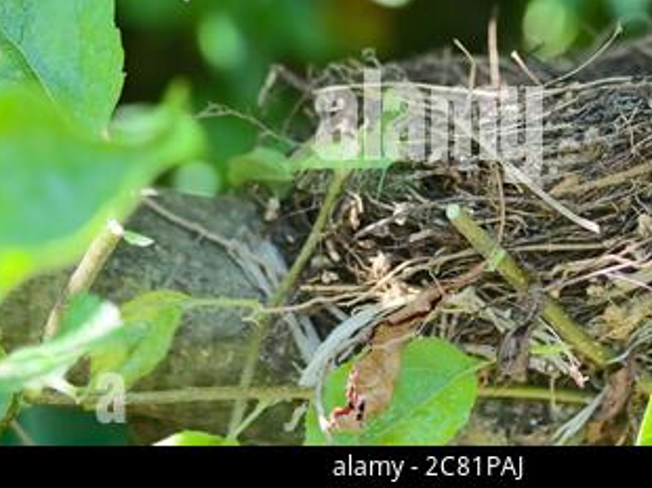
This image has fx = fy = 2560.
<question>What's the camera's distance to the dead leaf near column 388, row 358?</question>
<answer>about 586 mm</answer>
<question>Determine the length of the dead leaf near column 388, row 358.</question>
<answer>about 50 mm</answer>
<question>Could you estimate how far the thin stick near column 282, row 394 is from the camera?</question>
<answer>about 611 mm</answer>
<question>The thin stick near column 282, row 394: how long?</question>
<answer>about 133 mm</answer>
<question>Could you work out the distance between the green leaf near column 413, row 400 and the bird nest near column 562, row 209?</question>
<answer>about 65 mm</answer>
